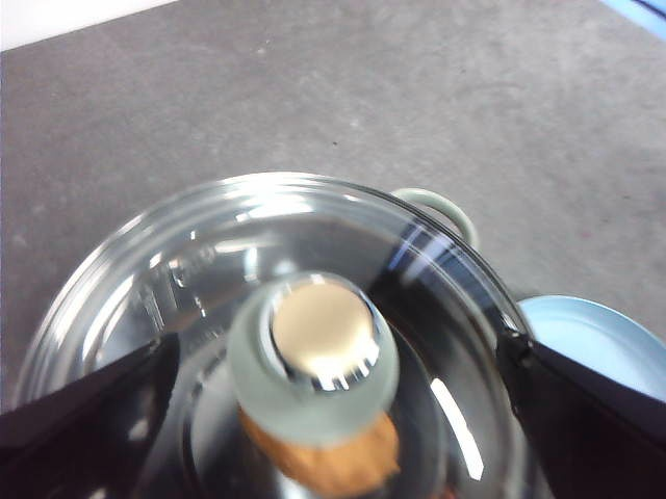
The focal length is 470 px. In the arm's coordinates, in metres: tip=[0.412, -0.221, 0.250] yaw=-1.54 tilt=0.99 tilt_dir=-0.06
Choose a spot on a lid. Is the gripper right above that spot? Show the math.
Lid: at (338, 322)
Going straight down, the gripper lands at: (320, 414)
Offset right in the image ≈ 0.004 m
Offset up in the image ≈ 0.028 m
Image right, in the arm's axes = (cos(yaw), sin(yaw)) = (cos(-1.54), sin(-1.54)) = (0.031, -1.000)
Image up, in the arm's axes = (-sin(yaw), cos(yaw)) = (1.000, 0.031)
Move = offset right * image right + offset up * image up = 0.004 * (0.031, -1.000) + 0.028 * (1.000, 0.031) = (0.028, -0.003) m
Goal = tip + move = (0.412, -0.221) + (0.028, -0.003) = (0.440, -0.224) m
Distance to move = sqrt(0.028^2 + (-0.003)^2) = 0.028 m
Lined up (within 0.02 m)? 0.028 >= 0.02, so no
